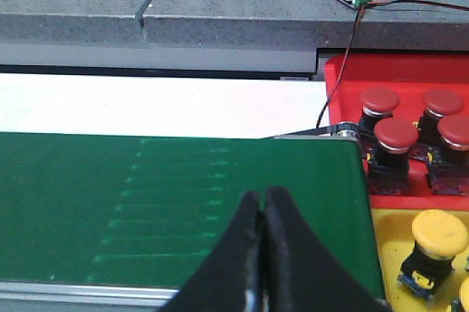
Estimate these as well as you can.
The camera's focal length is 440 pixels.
Judging by the image, how wide do you think the red button at (442,101) is?
From the image, the width of the red button at (442,101) is estimated at 1.4 in.
The red button at (442,101) — depth?
In this image, the depth of the red button at (442,101) is roughly 16.9 in.
Range to the yellow tray?
From where the picture was taken, the yellow tray is about 15.3 in away.
Distance from the red button at (442,101) to the yellow tray at (392,222)?
The segment joining the yellow tray at (392,222) and the red button at (442,101) has a length of 5.0 in.
